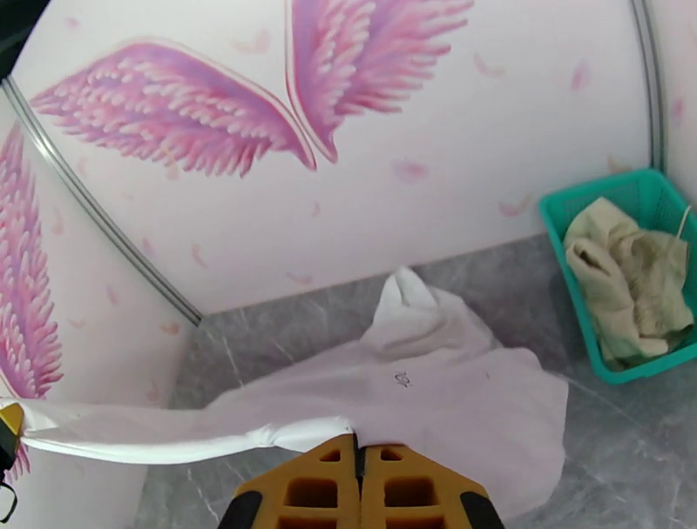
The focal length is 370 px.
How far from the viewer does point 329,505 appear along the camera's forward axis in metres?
0.07

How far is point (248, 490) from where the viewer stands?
6.0 cm

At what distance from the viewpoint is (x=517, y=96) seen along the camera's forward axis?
0.47 metres

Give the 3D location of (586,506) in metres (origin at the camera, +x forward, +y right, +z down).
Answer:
(0.299, 0.279, 0.294)

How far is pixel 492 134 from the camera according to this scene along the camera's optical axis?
527mm

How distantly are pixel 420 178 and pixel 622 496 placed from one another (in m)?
0.59

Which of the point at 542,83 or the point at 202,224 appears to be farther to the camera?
the point at 202,224

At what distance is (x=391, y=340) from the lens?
2.007 ft

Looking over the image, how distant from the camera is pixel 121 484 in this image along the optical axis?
58.5 centimetres

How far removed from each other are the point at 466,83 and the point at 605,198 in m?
0.31

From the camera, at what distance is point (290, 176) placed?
2.098 ft

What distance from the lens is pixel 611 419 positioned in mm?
361

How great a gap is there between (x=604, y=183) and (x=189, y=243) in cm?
87.0

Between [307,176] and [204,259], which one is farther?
[204,259]

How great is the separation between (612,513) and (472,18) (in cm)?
67.5

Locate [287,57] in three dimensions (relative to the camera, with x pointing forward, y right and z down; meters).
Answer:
(0.481, -0.109, -0.316)

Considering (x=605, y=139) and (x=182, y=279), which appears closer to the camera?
(x=605, y=139)

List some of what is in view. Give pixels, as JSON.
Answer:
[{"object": "white shirt", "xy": [418, 392]}]
